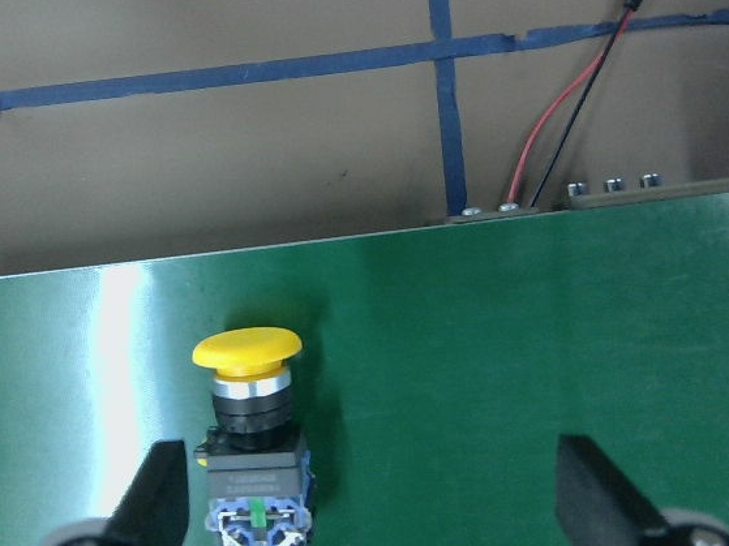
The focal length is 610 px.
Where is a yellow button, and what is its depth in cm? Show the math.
Pixel: (256, 351)
Edge pixels: (193, 360), (301, 347)
Size in the image = sqrt((301 - 193)**2 + (360 - 347)**2) = 109 px
Actual size ~ 4.1 cm
Distance from the camera = focal length * actual size / size in the image = 610 * 4.1 / 109 = 22.9 cm
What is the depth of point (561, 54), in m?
0.298
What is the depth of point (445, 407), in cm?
23.5
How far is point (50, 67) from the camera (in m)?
0.317
